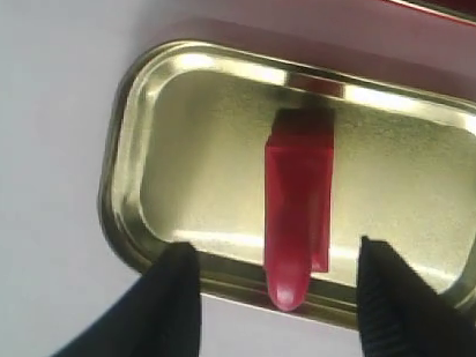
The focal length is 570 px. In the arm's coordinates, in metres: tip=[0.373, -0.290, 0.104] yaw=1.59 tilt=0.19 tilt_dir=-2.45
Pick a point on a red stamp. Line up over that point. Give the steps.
Red stamp: at (300, 184)
Where the gripper would land: (293, 208)
Gap right in the image ~ 0.002 m
Gap up in the image ~ 0.006 m
Image right, in the arm's axes = (cos(yaw), sin(yaw)) = (cos(1.59), sin(1.59)) = (-0.019, 1.000)
Image up, in the arm's axes = (-sin(yaw), cos(yaw)) = (-1.000, -0.019)
Move = gap right * image right + gap up * image up = 0.002 * (-0.019, 1.000) + 0.006 * (-1.000, -0.019) = (-0.006, 0.002) m
New position = tip + move = (0.373, -0.290) + (-0.006, 0.002) = (0.367, -0.288) m
Distance to move = sqrt((-0.006)**2 + 0.002**2) = 0.006 m
Lined up already (within 0.02 m)? 0.006 < 0.02, so yes
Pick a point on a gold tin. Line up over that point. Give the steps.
Gold tin: at (119, 171)
Where the gripper would land: (293, 208)
Gap right in the image ~ -0.061 m
Gap up in the image ~ 0.002 m
Image right, in the arm's axes = (cos(yaw), sin(yaw)) = (cos(1.59), sin(1.59)) = (-0.019, 1.000)
Image up, in the arm's axes = (-sin(yaw), cos(yaw)) = (-1.000, -0.019)
Move = gap right * image right + gap up * image up = -0.061 * (-0.019, 1.000) + 0.002 * (-1.000, -0.019) = (-0.001, -0.061) m
New position = tip + move = (0.373, -0.290) + (-0.001, -0.061) = (0.372, -0.351) m
Distance to move = sqrt((-0.001)**2 + (-0.061)**2) = 0.061 m
Lined up already (within 0.02 m)? 0.061 >= 0.02, so no
